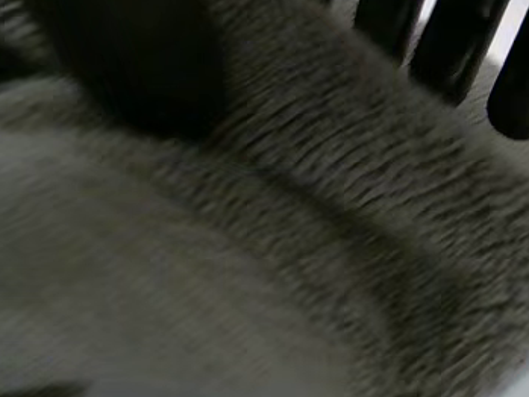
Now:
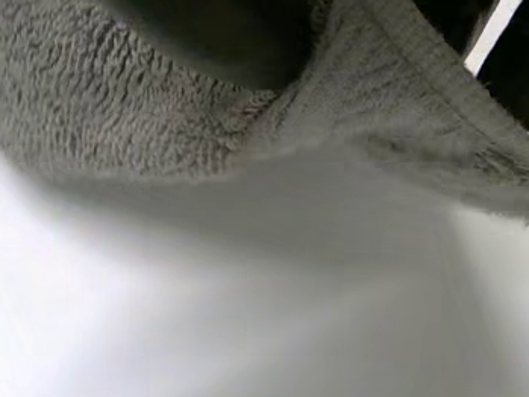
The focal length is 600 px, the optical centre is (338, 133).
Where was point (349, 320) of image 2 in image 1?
out of view
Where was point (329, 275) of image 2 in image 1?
out of view
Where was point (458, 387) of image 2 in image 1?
out of view
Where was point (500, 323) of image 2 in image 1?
out of view
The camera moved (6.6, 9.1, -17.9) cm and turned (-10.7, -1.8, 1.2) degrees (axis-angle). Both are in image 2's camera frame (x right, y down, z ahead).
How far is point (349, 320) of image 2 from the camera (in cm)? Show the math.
In image 1: out of view, so can't triangulate
Depth by eye ≈ 28.4 cm
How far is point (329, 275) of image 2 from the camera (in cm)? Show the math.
In image 1: out of view, so can't triangulate
Depth by eye ≈ 29.5 cm
